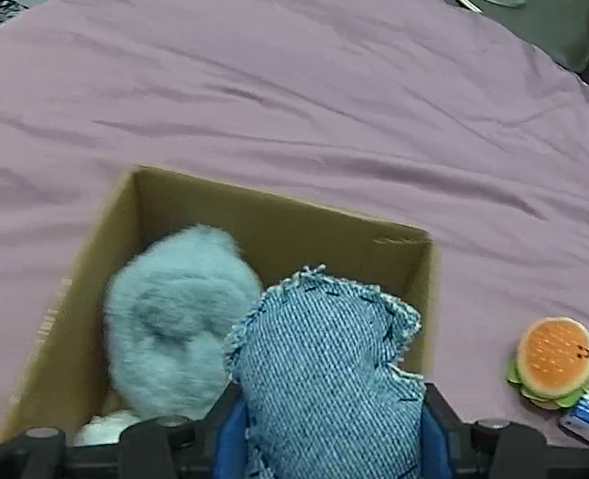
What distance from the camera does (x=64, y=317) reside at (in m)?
0.229

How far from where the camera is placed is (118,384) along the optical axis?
247mm

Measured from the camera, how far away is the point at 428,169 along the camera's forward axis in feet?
1.399

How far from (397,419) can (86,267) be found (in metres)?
0.167

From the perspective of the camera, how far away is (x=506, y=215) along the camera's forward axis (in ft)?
1.383

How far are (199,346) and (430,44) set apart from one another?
0.433 m

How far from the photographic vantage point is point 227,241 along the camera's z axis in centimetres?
28.3

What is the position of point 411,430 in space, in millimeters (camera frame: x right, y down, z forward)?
(25, 41, 121)

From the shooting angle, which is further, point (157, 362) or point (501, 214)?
point (501, 214)

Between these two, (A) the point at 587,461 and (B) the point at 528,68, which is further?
(B) the point at 528,68

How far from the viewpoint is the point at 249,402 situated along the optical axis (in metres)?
0.130

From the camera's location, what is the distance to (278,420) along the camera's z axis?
0.126m

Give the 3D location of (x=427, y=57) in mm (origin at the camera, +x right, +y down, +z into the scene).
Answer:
(127, -177, 545)

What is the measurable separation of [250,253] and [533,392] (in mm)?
179

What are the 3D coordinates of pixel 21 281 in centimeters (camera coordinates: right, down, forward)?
(-16.9, 2.5, 33.7)

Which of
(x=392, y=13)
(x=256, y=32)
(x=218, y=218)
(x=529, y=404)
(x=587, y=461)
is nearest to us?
(x=587, y=461)

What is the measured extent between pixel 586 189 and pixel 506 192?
0.310 ft

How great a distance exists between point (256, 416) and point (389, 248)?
0.161 meters

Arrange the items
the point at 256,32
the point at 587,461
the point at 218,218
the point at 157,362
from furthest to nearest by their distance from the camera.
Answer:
the point at 256,32
the point at 218,218
the point at 157,362
the point at 587,461

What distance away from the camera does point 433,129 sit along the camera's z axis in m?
0.482

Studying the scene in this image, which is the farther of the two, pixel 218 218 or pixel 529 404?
pixel 529 404

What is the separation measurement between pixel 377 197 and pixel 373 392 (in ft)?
0.983

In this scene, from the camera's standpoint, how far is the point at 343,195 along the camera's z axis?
16.22 inches
